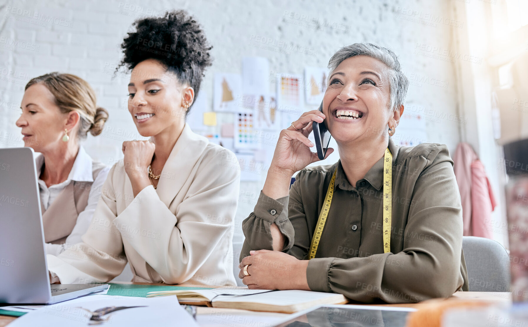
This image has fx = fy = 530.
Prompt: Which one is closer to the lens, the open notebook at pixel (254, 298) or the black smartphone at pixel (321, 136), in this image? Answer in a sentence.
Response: Of the open notebook at pixel (254, 298) and the black smartphone at pixel (321, 136), nearest the camera position is the open notebook.

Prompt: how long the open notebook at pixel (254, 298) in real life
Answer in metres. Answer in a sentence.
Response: Tip to tip, the open notebook at pixel (254, 298) measures about 0.328 metres.

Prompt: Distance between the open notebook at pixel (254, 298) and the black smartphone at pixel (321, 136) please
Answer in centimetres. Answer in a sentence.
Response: The direct distance between the open notebook at pixel (254, 298) and the black smartphone at pixel (321, 136) works out to 54.9 centimetres.

